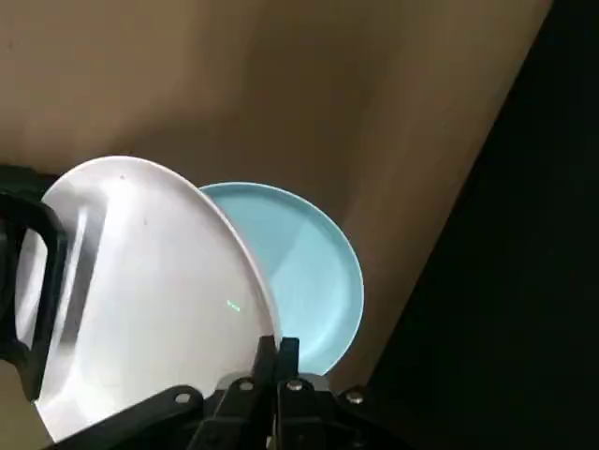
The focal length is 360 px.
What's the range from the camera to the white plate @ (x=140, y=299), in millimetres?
Estimated at 170 millimetres.
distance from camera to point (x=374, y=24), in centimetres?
Looks like 34.2 centimetres.
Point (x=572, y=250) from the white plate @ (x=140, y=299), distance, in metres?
About 0.570 metres.
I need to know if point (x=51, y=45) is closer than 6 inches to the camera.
No.
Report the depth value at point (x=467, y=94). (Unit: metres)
That's 0.508 metres.
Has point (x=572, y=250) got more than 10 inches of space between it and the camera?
Yes.
